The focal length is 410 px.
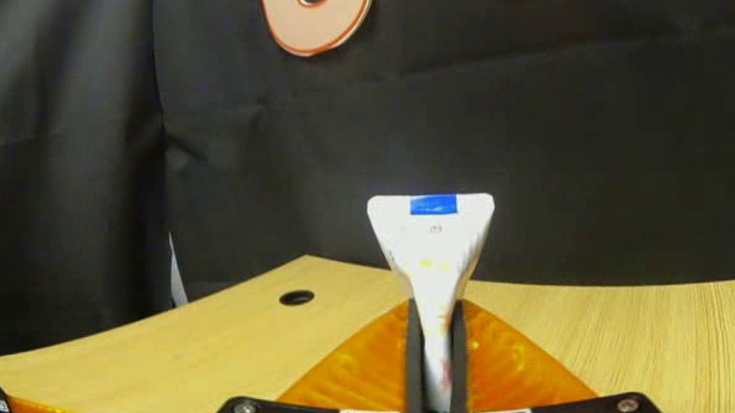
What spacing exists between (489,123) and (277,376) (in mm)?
371

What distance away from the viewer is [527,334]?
0.359 metres

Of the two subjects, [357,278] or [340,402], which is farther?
[357,278]

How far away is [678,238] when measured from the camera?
0.304 metres

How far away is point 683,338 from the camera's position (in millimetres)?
256

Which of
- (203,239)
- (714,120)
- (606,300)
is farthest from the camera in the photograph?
(203,239)

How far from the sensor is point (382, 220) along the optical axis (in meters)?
0.173

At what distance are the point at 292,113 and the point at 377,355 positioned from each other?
53.5 cm

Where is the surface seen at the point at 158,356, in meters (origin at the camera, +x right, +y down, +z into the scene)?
(-0.267, 0.226, 0.418)

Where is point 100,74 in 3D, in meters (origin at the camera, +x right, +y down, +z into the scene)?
(-0.537, -0.250, 0.606)

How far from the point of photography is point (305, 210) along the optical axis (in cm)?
66.6

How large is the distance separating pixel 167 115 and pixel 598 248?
0.783 m

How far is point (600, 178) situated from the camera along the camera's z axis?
0.334 metres

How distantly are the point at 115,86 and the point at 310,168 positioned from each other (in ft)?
1.476

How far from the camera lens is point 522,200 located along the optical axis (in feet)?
1.319

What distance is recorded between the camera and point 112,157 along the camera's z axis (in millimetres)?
642

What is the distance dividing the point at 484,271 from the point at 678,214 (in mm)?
250

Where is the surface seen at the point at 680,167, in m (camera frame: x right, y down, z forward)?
(0.278, -0.026, 0.275)

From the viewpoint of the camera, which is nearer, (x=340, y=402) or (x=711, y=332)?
(x=340, y=402)

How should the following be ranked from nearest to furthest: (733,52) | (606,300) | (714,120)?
(733,52), (714,120), (606,300)

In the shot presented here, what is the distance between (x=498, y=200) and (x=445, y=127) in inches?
4.32

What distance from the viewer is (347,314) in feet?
1.583

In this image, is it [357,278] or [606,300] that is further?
[357,278]
